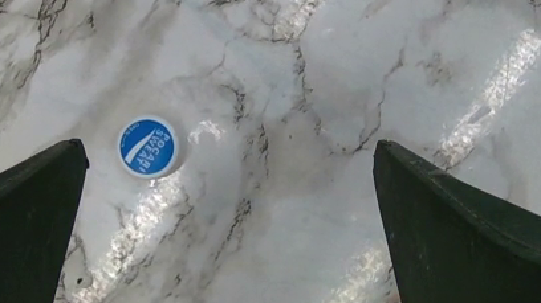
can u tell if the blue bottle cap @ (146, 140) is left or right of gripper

left

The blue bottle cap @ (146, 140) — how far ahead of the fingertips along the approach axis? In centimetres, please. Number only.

5.0

